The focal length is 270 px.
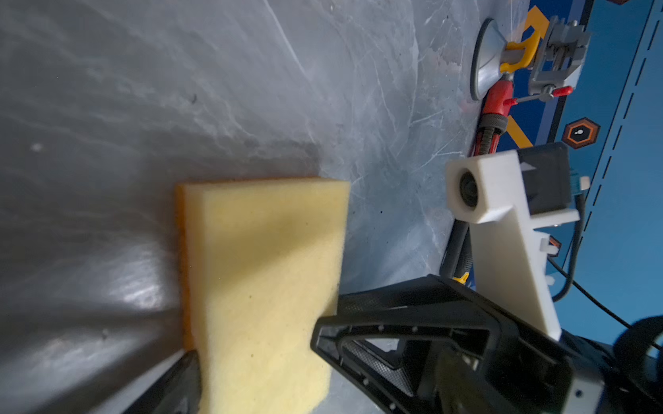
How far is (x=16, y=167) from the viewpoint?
0.189 ft

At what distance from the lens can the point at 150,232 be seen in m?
0.08

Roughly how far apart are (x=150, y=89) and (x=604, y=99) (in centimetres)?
62.9

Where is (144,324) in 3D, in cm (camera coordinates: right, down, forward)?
(-6.3, 3.7, 8.7)

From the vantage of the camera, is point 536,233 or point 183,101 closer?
point 183,101

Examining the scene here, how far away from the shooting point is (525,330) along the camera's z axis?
0.13 meters

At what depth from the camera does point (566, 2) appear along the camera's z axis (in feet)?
1.50

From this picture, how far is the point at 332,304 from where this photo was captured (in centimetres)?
13.7

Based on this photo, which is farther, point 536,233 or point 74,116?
point 536,233

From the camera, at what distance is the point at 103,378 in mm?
80

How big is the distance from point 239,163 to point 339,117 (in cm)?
6.2

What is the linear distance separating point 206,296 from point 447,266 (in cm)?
36.0

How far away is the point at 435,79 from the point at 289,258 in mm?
196

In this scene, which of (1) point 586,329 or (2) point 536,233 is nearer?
(2) point 536,233

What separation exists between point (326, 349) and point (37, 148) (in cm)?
12.4

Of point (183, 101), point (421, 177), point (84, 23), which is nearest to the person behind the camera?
point (84, 23)

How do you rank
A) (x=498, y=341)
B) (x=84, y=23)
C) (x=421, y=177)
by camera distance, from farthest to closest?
(x=421, y=177) > (x=498, y=341) > (x=84, y=23)

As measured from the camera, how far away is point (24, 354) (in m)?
0.07

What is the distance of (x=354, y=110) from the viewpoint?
0.15 meters

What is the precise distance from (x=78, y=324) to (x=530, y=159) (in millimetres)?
184

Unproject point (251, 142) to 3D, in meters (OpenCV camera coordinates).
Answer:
(-0.032, -0.023, 0.104)

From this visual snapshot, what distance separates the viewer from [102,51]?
65 millimetres

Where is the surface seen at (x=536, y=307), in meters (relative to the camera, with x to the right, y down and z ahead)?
(0.103, 0.048, 0.139)
